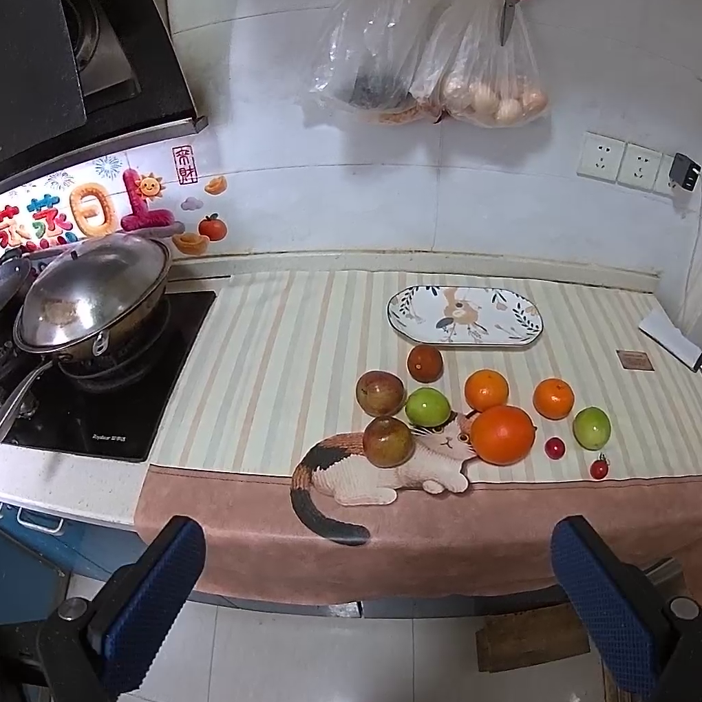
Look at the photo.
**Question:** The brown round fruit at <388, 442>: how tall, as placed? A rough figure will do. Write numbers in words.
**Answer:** fifty-four millimetres

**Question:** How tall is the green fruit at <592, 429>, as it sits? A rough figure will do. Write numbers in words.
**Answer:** forty-seven millimetres

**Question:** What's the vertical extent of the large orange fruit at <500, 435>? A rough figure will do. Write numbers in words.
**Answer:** sixty-two millimetres

